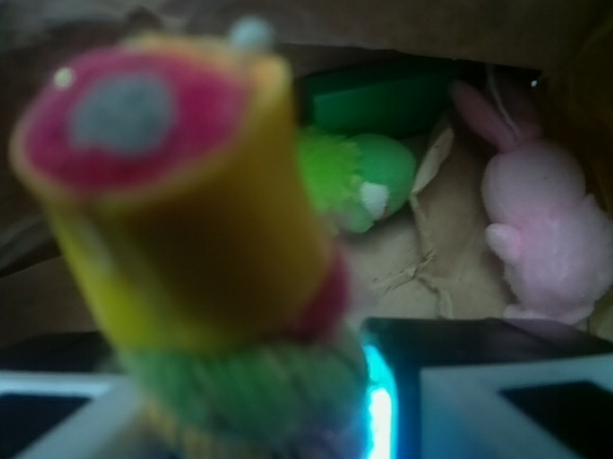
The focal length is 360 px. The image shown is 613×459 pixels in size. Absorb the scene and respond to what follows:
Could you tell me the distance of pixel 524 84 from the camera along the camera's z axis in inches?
5.46

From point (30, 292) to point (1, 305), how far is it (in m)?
0.017

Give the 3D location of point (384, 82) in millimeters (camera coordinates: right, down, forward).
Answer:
(29, -54, 130)

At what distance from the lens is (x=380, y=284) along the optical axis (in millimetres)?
158

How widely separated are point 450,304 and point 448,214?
0.038m

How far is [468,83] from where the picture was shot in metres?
0.135

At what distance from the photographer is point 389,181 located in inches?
5.60

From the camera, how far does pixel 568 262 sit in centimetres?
12.0

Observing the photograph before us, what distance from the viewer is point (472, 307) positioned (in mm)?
155

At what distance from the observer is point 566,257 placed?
0.120 m

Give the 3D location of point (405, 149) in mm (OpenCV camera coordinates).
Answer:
(41, -33, 148)

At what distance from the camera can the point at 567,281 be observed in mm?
120

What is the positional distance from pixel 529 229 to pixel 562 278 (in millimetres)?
20

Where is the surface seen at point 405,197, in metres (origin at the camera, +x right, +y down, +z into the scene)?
(0.042, -0.014, 0.153)

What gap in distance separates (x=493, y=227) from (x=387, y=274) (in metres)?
0.047

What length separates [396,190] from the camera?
0.145m

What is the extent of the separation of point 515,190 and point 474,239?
36mm

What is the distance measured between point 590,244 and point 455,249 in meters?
0.050
